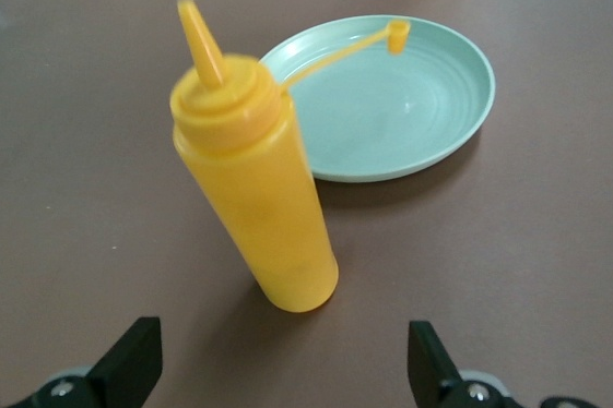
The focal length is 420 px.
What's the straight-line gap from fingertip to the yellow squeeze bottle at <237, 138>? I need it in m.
about 0.078 metres
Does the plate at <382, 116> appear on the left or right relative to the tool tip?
right
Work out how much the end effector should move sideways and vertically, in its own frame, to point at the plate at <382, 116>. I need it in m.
right 0.065 metres, then up 0.086 metres
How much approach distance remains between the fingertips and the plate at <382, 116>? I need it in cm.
about 18.0 centimetres
